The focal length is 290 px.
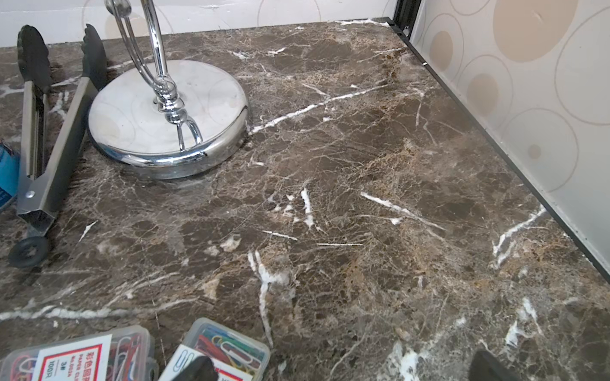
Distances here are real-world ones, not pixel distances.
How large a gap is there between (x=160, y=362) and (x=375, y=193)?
20.8 centimetres

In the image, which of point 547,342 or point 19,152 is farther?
point 19,152

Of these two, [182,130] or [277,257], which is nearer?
[277,257]

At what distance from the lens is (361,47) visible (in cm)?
42.7

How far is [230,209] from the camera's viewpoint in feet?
0.87

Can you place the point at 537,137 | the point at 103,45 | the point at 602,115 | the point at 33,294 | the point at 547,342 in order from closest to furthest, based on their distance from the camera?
the point at 547,342
the point at 33,294
the point at 602,115
the point at 537,137
the point at 103,45

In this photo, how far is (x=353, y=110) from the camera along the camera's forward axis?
1.140 feet

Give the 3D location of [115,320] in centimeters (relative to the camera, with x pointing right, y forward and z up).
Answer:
(-12.7, 21.3, -8.3)

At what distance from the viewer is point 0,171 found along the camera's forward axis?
0.25m

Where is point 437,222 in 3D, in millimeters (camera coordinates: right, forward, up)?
(127, 259, -28)

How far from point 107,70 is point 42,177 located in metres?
0.17

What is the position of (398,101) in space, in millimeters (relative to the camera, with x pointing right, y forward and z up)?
(121, 359, 104)

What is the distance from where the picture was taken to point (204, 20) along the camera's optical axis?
1.485 ft

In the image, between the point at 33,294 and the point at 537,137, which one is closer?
the point at 33,294

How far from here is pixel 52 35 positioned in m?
0.42

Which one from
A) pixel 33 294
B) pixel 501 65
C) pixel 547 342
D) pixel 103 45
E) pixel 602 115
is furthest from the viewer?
pixel 103 45

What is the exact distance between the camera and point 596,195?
11.20 inches

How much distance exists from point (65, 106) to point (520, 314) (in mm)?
467

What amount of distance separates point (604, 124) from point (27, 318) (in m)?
0.52

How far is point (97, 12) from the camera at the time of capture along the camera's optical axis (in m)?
0.42

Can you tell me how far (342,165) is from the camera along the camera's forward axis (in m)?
0.30

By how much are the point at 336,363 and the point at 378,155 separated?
0.637 feet

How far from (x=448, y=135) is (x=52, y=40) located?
20.17 inches
